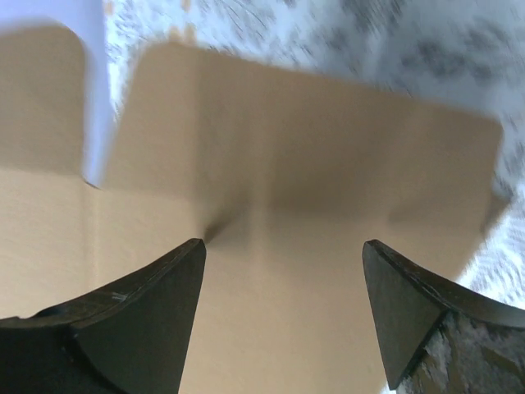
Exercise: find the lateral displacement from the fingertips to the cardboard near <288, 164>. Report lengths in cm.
Right 0.2 cm.
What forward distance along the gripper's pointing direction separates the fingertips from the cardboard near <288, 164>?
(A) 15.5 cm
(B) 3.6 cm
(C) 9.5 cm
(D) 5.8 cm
(B)
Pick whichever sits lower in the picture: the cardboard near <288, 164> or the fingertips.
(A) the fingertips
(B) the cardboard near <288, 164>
(A)
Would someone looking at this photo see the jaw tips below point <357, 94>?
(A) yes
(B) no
(A)
